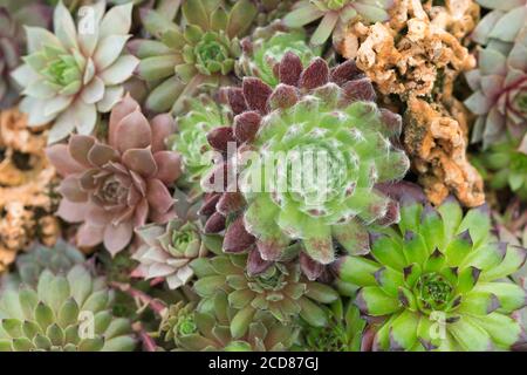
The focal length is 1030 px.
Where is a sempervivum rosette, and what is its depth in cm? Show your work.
Pixel: (291, 179)
Endpoints: (251, 268), (351, 62)
Apparent size = sqrt((351 - 251)^2 + (268 - 62)^2) = 229 px
Real size ≈ 6.4 cm
Distance = focal length * real size / apparent size = 1030 * 6.4 / 229 = 28.8 cm
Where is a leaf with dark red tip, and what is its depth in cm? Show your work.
Pixel: (238, 237)
Endpoints: (234, 252), (241, 216)
Apparent size = sqrt((241 - 234)^2 + (252 - 216)^2) = 37 px
Real size ≈ 1.1 cm
Distance = focal length * real size / apparent size = 1030 * 1.1 / 37 = 30.6 cm
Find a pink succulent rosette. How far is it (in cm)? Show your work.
Pixel: (117, 177)
Endpoints: (79, 245), (158, 115)
Apparent size = sqrt((158 - 79)^2 + (245 - 115)^2) = 152 px
Real size ≈ 4.9 cm
Distance = focal length * real size / apparent size = 1030 * 4.9 / 152 = 33.2 cm
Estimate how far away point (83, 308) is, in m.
0.33
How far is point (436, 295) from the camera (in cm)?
30.0
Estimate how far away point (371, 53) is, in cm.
29.7
